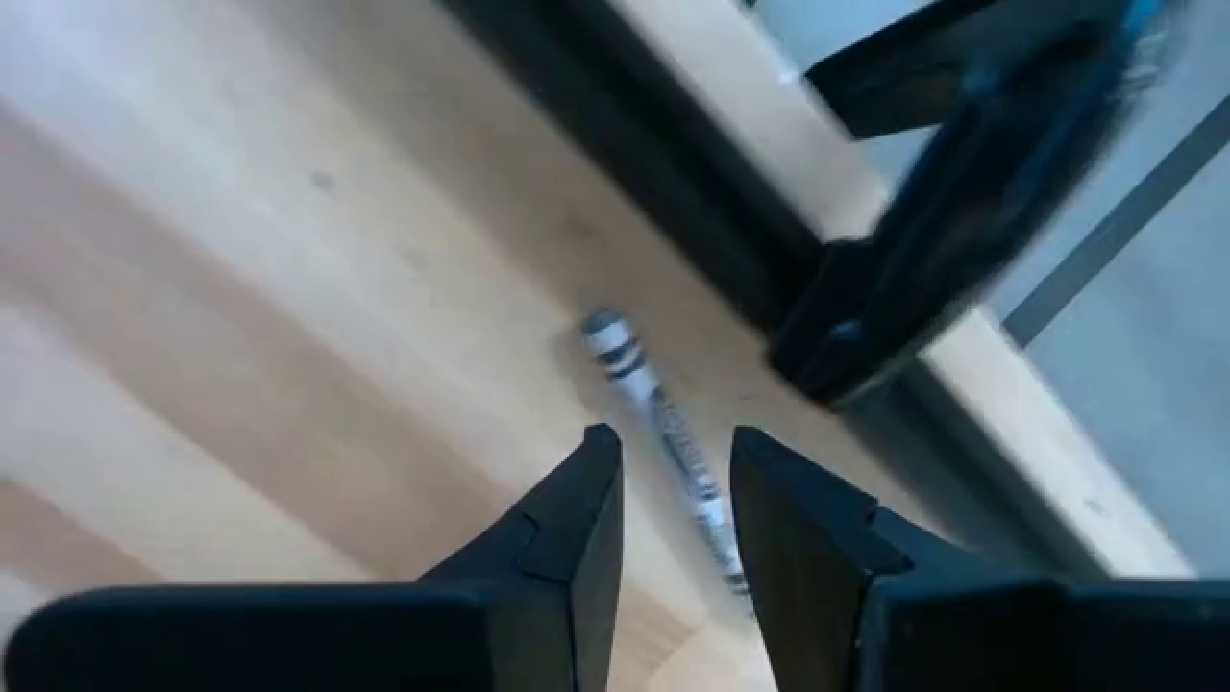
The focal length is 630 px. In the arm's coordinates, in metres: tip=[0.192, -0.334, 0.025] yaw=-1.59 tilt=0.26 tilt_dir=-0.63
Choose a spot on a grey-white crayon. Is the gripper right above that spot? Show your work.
Grey-white crayon: pixel (612, 343)
Spot straight below the gripper: (653, 410)
Error right in the image ≈ -0.009 m
Error up in the image ≈ 0.016 m
Image right, in the arm's axes = (cos(yaw), sin(yaw)) = (cos(-1.59), sin(-1.59)) = (-0.019, -1.000)
Image up, in the arm's axes = (-sin(yaw), cos(yaw)) = (1.000, -0.019)
Move = error right * image right + error up * image up = -0.009 * (-0.019, -1.000) + 0.016 * (1.000, -0.019) = (0.016, 0.009) m
Target = tip + move = (0.192, -0.334) + (0.016, 0.009) = (0.208, -0.325) m
Distance to move = sqrt(0.016^2 + 0.009^2) = 0.018 m
Lined up (within 0.02 m)? 0.018 < 0.02, so yes
